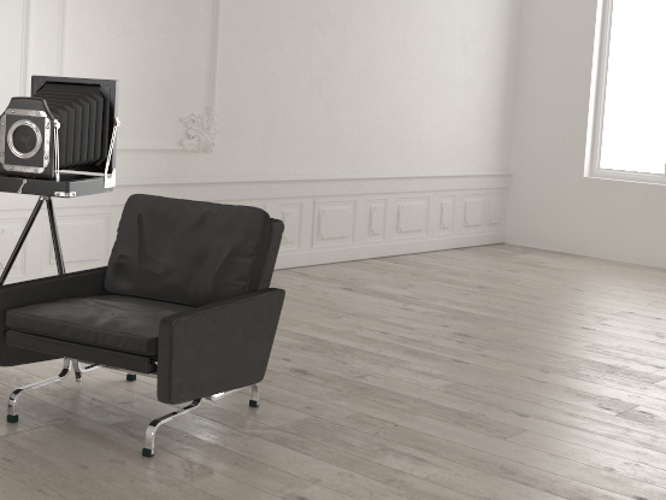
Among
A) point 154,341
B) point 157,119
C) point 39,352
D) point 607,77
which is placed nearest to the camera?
point 154,341

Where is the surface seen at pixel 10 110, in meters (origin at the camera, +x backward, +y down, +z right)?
(-5.16, -0.69, -1.59)

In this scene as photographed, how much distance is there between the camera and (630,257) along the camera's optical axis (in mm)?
11004

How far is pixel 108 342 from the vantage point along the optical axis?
4.33m

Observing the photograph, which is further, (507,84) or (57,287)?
(507,84)

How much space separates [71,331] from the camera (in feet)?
14.5

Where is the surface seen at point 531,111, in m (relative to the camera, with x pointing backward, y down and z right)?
(-11.60, -1.51, 2.16)

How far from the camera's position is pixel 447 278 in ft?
30.4

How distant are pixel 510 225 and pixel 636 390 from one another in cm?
604

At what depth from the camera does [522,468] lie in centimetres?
456

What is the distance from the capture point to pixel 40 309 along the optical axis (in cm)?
458

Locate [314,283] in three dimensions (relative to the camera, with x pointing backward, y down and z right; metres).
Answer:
(-8.60, 0.27, -0.15)

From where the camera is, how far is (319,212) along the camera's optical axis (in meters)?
9.48

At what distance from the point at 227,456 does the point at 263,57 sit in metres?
4.87

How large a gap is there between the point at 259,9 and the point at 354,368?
147 inches

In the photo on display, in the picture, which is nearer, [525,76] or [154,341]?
[154,341]

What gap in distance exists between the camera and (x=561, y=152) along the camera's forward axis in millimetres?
11406

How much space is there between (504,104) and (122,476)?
8.27 meters

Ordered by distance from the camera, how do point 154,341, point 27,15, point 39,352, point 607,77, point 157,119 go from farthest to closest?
point 607,77, point 157,119, point 27,15, point 39,352, point 154,341

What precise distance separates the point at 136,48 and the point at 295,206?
2205 millimetres

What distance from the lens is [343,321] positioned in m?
7.25

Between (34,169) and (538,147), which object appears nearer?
(34,169)

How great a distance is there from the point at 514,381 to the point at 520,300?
8.36 ft
